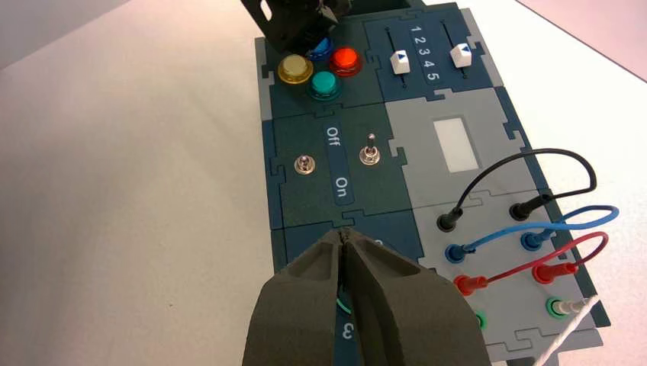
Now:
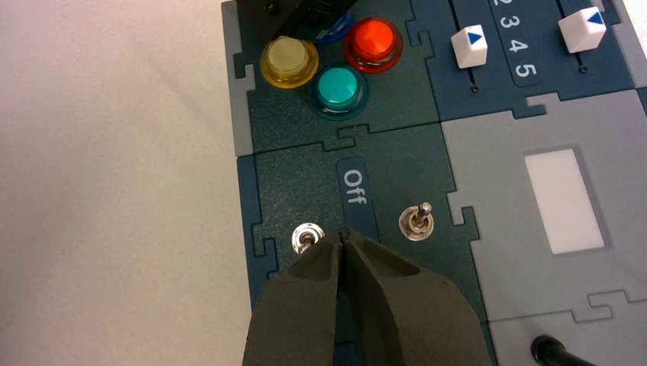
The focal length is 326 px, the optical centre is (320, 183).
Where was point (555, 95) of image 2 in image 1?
[450, 89]
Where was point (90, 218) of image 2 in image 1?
[141, 184]
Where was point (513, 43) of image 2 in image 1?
[426, 62]
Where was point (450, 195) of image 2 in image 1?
[389, 141]
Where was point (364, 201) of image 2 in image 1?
[338, 144]
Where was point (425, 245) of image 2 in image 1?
[374, 167]
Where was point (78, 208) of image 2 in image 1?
[132, 177]
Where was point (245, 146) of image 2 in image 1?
[267, 114]
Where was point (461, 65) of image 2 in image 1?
[395, 72]
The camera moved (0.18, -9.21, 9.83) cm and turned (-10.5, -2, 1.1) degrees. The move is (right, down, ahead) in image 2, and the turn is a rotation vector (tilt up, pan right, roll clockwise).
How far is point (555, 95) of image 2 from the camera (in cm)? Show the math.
In image 1: (450, 89)
Lens distortion: small
With the camera's turn undone = (450, 89) rotated by (10.5, 2, -1.1) degrees = (471, 15)
Shift in x = 471 − 555 = -84 px
Pixels from centre = 471 − 320 = 151 px
Depth = (focal length × move right − pixels from centre × move ahead) / shift = (326 × 0.18 − 151 × 9.83) / (-84) = (58.68 − 1484.33) / (-84) = -1425.65 / (-84) = 17.0 cm
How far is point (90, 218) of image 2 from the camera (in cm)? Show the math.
In image 1: (141, 184)
Lens distortion: small
With the camera's turn undone = (141, 184) rotated by (10.5, 2, -1.1) degrees = (152, 128)
Shift in y = 128 − 218 = -90 px
Pixels from centre = 128 − 183 = -55 px
Depth = (focal length × move down − pixels from centre × move ahead) / shift = (326 × (-9.21) − (-55) × 9.83) / (-90) = (-3002.46 − (-540.65)) / (-90) = -2461.81 / (-90) = 27.4 cm
